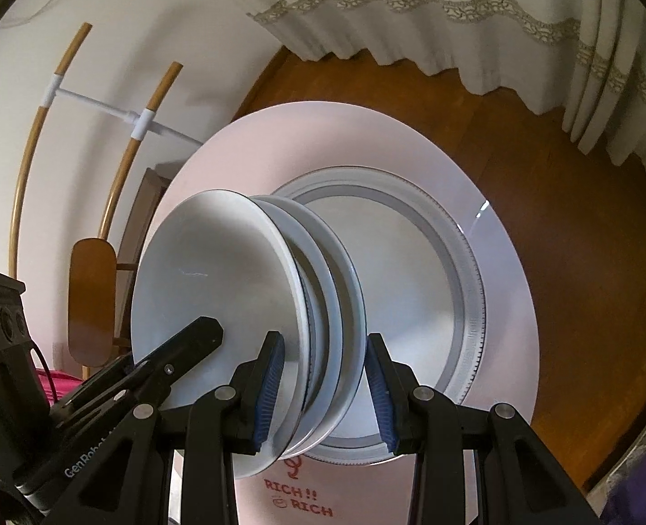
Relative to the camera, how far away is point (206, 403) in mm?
70

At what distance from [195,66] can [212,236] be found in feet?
5.179

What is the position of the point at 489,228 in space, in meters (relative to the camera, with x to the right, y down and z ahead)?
(0.114, -0.025, 0.168)

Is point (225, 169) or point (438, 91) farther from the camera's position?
point (438, 91)

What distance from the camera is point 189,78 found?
116.2 cm

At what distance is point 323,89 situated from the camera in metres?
1.160

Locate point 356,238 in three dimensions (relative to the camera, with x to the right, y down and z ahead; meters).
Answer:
(0.021, -0.016, 0.180)

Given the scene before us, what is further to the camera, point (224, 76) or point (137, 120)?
point (224, 76)

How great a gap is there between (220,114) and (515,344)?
1.750 metres

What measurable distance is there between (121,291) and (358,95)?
1524 millimetres

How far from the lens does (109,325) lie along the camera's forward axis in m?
0.777

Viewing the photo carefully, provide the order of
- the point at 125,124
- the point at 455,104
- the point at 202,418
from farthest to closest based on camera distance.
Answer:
the point at 125,124 → the point at 455,104 → the point at 202,418

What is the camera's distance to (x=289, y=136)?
0.270 m

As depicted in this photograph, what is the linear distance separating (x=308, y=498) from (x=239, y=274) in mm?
233

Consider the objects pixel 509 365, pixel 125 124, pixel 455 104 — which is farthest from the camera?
pixel 125 124

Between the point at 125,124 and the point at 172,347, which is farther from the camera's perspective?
the point at 125,124

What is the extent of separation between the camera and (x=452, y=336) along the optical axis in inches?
5.32

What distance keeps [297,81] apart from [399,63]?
0.573 metres

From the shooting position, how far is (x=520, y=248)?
0.681 metres

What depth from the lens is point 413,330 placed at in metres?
0.151

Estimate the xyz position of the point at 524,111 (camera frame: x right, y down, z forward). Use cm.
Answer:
(68.3, -52.3, 66.7)

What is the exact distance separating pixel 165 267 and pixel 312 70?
146.6 centimetres

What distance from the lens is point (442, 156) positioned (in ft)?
0.621
